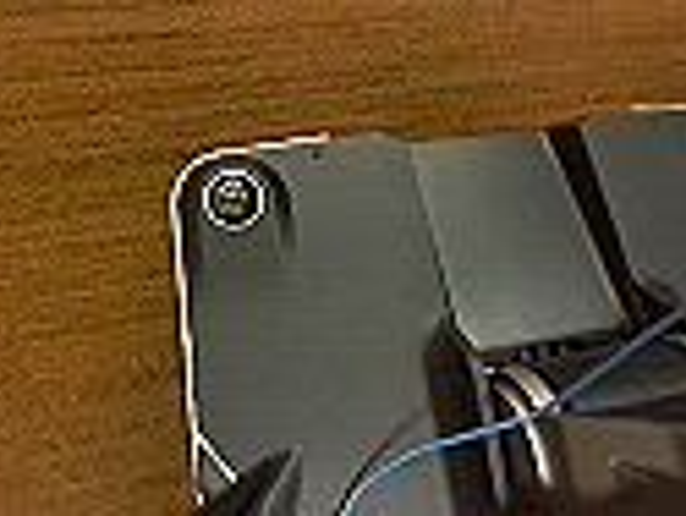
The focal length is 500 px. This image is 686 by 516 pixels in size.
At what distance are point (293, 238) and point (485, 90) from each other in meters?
0.521

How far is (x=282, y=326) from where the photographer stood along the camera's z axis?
1.425 ft

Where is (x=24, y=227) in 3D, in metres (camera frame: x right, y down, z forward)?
(-0.429, -0.041, 0.694)

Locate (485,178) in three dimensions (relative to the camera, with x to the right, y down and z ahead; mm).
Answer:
(153, -85, 526)

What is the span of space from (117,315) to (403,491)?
1.540ft

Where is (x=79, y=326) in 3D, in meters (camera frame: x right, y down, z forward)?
(-0.349, 0.091, 0.680)

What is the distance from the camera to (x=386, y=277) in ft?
1.484

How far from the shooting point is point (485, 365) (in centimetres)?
45.5

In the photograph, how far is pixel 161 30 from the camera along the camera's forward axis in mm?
756

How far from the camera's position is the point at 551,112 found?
0.810 metres

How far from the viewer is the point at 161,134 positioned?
744mm

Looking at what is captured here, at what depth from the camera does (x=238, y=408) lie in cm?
41.6

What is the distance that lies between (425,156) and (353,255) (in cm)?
14.7

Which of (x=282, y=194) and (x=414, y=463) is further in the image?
(x=282, y=194)

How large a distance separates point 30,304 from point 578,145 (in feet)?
2.312

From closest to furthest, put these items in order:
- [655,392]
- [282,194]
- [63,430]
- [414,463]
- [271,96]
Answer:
[655,392] → [414,463] → [282,194] → [63,430] → [271,96]

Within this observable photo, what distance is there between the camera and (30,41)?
2.427 ft

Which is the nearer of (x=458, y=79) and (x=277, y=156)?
(x=277, y=156)

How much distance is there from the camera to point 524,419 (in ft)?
1.110

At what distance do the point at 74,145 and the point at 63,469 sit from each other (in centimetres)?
43.7

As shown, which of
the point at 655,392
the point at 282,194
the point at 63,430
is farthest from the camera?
the point at 63,430

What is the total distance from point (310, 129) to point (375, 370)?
47.5 cm

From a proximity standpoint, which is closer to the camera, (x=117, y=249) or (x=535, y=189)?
(x=535, y=189)
